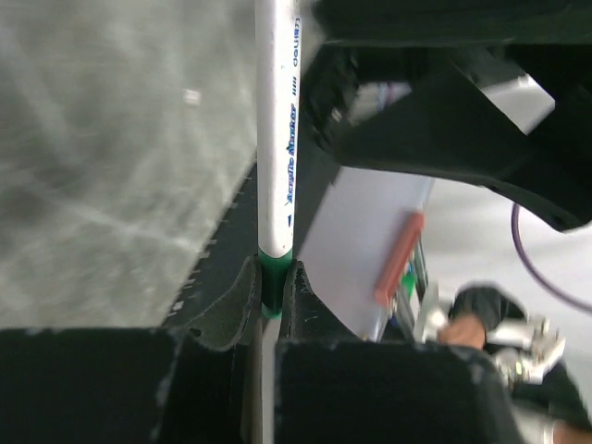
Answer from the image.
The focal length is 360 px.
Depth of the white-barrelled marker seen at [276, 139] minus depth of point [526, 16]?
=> 1.3 in
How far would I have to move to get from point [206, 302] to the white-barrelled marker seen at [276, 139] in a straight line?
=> 7.3 in
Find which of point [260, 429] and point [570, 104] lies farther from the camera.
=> point [570, 104]
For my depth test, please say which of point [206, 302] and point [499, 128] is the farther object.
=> point [206, 302]
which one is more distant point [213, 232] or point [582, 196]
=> point [213, 232]
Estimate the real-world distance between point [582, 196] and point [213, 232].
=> 8.3 in
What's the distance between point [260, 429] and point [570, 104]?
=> 6.4 in
